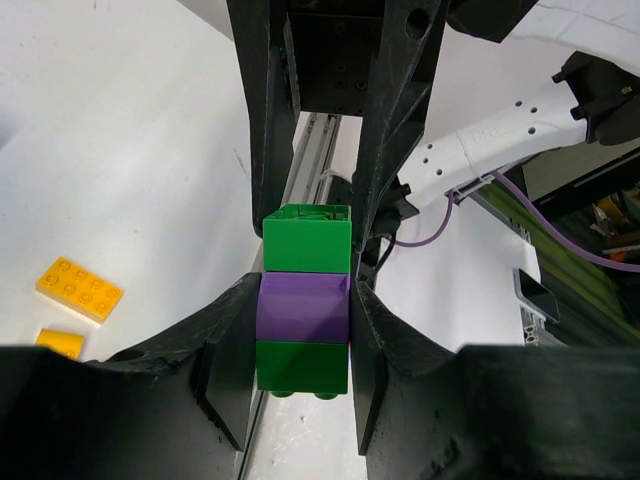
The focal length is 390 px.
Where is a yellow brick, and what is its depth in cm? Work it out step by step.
Location: (78, 289)
Edge pixels: (47, 272), (112, 307)
Size in pixels = √((112 - 47)² + (307 - 272)²) = 74 px
True size ≈ 6.2 cm
Distance from the camera = focal length × true size / size in pixels = 390 × 6.2 / 74 = 32.7 cm
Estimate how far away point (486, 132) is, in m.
0.43
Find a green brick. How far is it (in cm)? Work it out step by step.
Location: (307, 237)
Edge pixels: (263, 237), (350, 240)
Size in pixels = √((350 - 263)² + (240 - 237)²) = 87 px
True size ≈ 3.1 cm
Distance from the camera = focal length × true size / size in pixels = 390 × 3.1 / 87 = 13.9 cm
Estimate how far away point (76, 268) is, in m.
0.36
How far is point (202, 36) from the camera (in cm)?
61.3
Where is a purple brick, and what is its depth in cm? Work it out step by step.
Location: (303, 307)
Edge pixels: (302, 341), (304, 273)
Size in pixels = √((304 - 302)² + (341 - 273)²) = 68 px
True size ≈ 2.3 cm
Distance from the camera = focal length × true size / size in pixels = 390 × 2.3 / 68 = 13.2 cm
